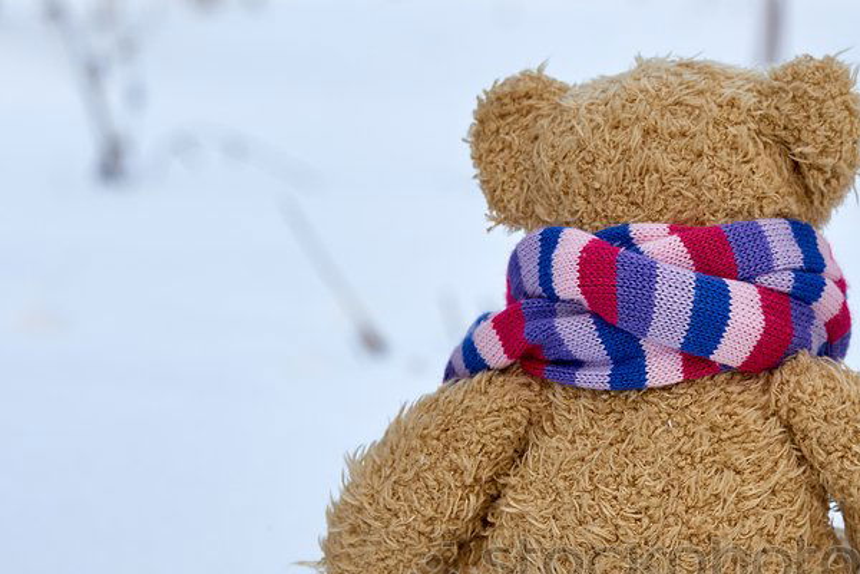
**What's the depth to the brown teddy bear located at 664,412? Roughly is fine.**
37 inches

